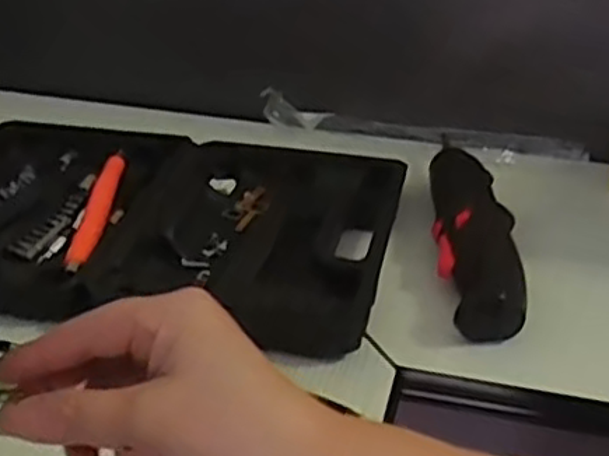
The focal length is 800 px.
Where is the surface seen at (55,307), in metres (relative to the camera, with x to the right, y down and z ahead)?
(-0.145, 0.046, 0.479)

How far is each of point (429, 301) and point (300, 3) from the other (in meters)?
0.32

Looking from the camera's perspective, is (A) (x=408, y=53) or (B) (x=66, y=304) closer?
(B) (x=66, y=304)

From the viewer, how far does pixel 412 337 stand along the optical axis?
476 millimetres

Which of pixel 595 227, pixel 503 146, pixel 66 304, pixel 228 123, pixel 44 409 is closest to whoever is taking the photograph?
pixel 44 409

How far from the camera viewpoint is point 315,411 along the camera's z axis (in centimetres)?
29.5

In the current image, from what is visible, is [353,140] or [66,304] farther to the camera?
[353,140]

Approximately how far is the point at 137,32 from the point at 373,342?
1.437 feet

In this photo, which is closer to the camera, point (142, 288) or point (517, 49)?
point (142, 288)

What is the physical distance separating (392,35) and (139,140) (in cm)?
23.5

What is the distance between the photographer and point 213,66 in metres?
0.78

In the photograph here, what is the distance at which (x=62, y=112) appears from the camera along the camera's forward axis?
2.557 ft

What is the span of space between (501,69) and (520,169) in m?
0.10

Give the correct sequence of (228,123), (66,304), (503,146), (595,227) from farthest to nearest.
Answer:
(228,123) → (503,146) → (595,227) → (66,304)

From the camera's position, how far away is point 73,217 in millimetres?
570

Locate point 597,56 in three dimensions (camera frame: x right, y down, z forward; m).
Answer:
(0.247, -0.144, 0.653)

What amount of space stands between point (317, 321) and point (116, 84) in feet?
1.44

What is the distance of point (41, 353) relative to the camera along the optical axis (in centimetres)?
31.3

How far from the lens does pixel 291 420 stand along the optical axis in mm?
286

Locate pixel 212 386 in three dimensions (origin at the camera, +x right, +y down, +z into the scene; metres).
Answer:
(-0.032, 0.055, 0.284)

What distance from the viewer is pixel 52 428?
29.5cm

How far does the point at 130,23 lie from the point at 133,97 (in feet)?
0.28

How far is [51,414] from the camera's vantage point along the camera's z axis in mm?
295
